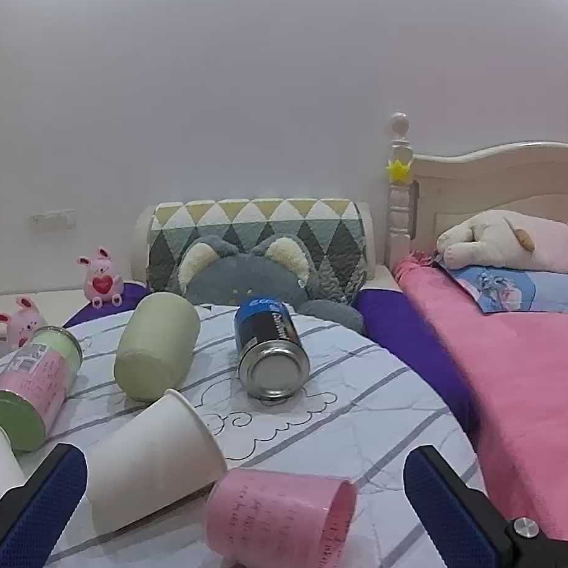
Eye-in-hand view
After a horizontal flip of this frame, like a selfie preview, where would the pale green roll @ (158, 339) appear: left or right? right
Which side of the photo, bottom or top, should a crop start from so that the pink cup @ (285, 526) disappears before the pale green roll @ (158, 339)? bottom
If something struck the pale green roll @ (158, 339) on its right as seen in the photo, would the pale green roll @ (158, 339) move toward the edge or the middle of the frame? the edge
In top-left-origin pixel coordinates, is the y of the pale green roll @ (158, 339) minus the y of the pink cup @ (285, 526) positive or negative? negative
